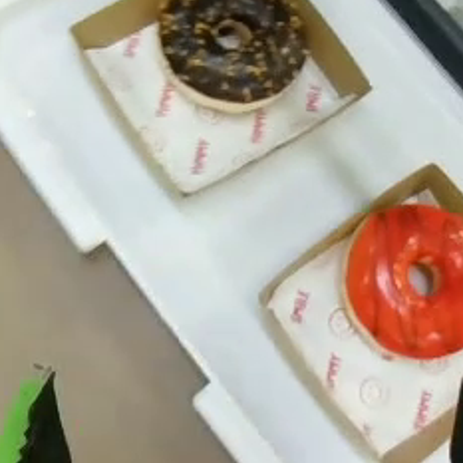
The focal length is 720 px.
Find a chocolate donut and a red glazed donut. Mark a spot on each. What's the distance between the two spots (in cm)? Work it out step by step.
Chocolate donut: at (231, 36), depth ≈ 45.1 cm
Red glazed donut: at (422, 324), depth ≈ 38.9 cm
Difference across the image ≈ 20.3 cm
Depth difference = 45.1 − 38.9 = 6.2 cm
Distance = √(difference across the image² + depth difference²) = √(20.3² + 6.2²) = 21.2 cm
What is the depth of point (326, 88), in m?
0.46
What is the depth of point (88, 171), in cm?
41.9
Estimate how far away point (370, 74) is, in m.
0.47
